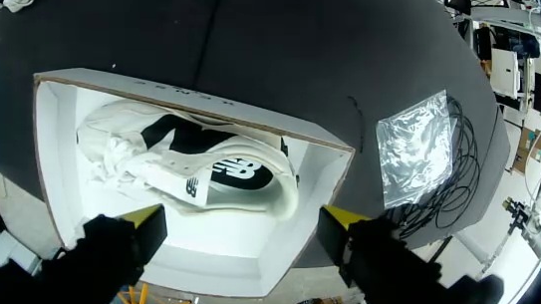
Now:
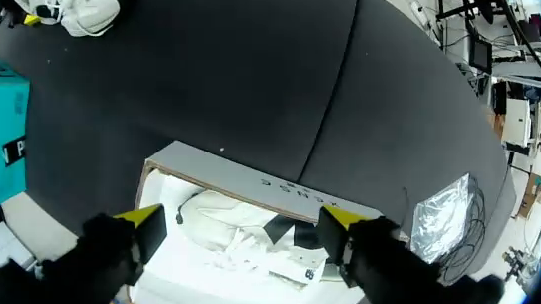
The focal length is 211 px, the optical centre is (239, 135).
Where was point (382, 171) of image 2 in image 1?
[309, 72]
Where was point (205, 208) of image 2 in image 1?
[93, 121]
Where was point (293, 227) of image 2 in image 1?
[175, 131]
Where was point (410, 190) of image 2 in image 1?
[362, 102]
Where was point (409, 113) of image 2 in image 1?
[337, 4]
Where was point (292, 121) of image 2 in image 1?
[177, 23]
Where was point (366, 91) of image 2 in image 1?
out of view
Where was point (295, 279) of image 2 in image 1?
[178, 196]
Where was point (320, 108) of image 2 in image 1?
[206, 5]
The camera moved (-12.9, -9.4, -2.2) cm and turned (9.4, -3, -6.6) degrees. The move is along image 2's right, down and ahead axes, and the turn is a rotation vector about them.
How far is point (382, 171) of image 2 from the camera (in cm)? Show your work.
Match in image 1: (309, 72)
Lens distortion: too large to triangulate
Estimated depth: about 30.1 cm
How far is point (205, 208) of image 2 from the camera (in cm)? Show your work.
Match in image 1: (93, 121)
Lens distortion: too large to triangulate
Estimated depth: about 24.9 cm
